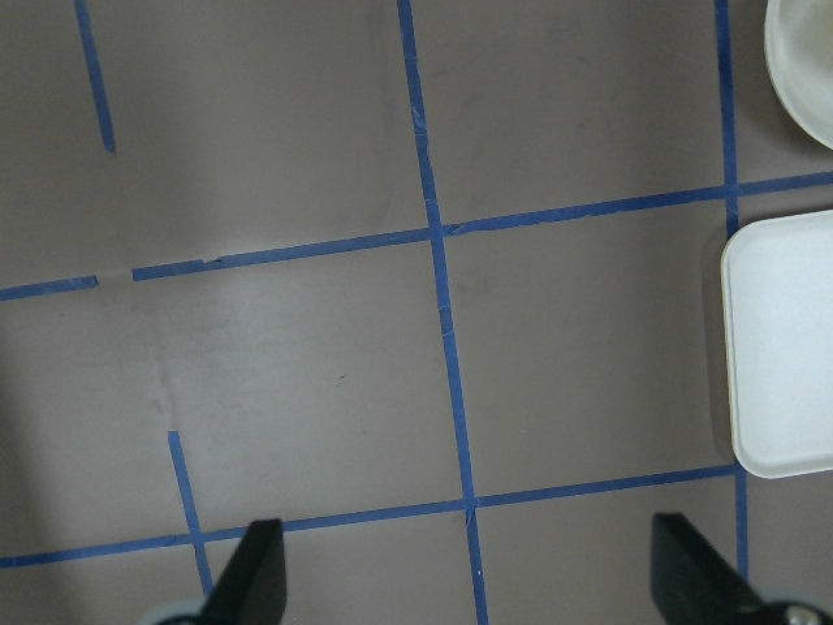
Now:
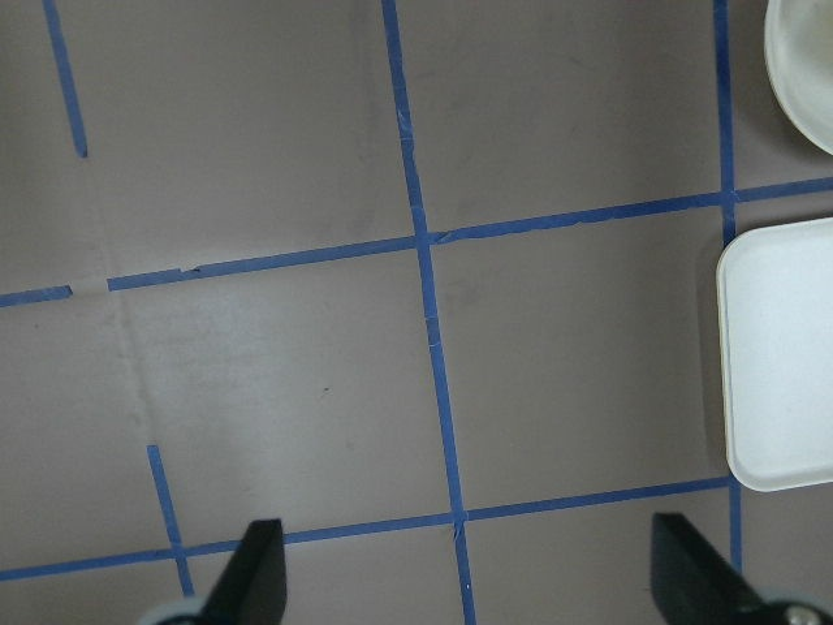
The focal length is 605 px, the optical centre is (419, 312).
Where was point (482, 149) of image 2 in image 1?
[493, 144]
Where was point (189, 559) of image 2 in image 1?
[206, 544]
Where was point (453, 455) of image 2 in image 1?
[465, 442]
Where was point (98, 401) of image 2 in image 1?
[121, 389]
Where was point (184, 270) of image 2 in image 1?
[206, 260]
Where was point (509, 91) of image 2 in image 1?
[519, 89]
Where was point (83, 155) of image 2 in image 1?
[111, 151]
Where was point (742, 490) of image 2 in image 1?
[748, 477]
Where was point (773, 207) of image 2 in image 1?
[775, 200]
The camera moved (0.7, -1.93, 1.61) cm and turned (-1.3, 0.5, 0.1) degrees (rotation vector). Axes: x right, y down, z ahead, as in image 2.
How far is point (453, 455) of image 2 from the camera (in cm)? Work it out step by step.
In image 1: (465, 442)
Lens distortion: small
Corrected for the turn = (465, 442) rotated by (1.3, -0.5, -0.1) degrees = (460, 428)
Parallax in y = 428 − 455 = -27 px
Pixels from centre = 428 − 312 = 116 px
Depth = (focal length × move down − pixels from centre × move ahead) ÷ parallax = (605 × (-1.93) − 116 × 1.61) ÷ (-27) = (-1167.65 − 186.76) ÷ (-27) = -1354.41 ÷ (-27) = 50.2 cm
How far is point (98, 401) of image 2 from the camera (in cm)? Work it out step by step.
In image 1: (121, 389)
Lens distortion: small
Corrected for the turn = (121, 389) rotated by (1.3, -0.5, -0.1) degrees = (115, 376)
Parallax in y = 376 − 401 = -25 px
Pixels from centre = 376 − 312 = 64 px
Depth = (focal length × move down − pixels from centre × move ahead) ÷ parallax = (605 × (-1.93) − 64 × 1.61) ÷ (-25) = (-1167.65 − 103.04) ÷ (-25) = -1270.69 ÷ (-25) = 50.8 cm
